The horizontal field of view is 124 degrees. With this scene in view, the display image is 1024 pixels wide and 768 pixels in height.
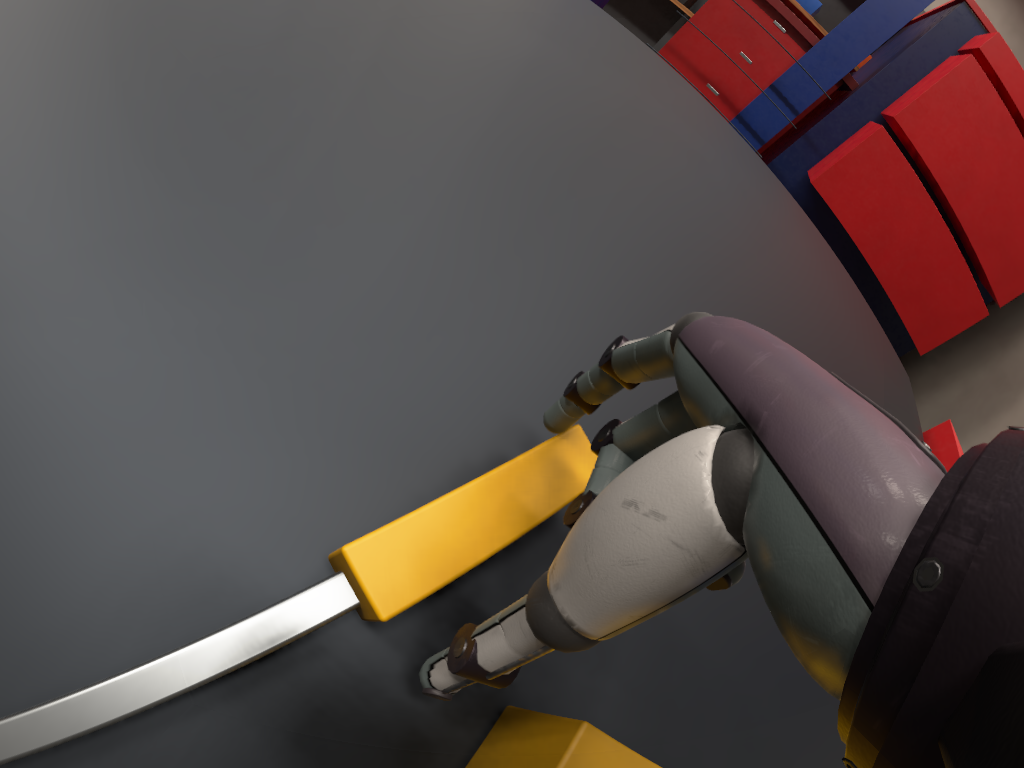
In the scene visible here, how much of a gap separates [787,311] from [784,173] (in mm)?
2744

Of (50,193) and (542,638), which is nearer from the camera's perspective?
(542,638)

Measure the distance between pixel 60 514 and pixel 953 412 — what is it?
3.792 meters

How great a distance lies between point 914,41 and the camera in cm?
158.2

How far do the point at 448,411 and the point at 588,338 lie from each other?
0.408ft

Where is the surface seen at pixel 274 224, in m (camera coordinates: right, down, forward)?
(-0.126, -0.084, 0.219)

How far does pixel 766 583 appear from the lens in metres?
0.061

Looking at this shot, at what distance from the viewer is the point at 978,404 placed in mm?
2030

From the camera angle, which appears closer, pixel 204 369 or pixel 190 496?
pixel 190 496

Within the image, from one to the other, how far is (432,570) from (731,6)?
3.641 metres

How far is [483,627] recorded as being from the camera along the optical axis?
119mm

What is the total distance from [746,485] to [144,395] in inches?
8.08

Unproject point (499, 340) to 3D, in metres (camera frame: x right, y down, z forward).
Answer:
(-0.007, -0.025, 0.268)

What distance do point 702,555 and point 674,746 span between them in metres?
0.226

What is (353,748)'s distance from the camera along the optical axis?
0.446 ft

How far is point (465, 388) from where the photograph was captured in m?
0.241

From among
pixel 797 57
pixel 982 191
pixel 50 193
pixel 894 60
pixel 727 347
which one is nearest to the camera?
pixel 727 347

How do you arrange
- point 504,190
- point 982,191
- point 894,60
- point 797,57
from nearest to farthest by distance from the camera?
1. point 504,190
2. point 982,191
3. point 894,60
4. point 797,57

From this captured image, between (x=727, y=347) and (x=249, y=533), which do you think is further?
(x=249, y=533)

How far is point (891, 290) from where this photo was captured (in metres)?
2.200

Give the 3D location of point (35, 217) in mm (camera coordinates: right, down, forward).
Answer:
(-239, -84, 140)

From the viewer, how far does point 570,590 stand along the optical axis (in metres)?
0.093

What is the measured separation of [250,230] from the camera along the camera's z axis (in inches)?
8.27
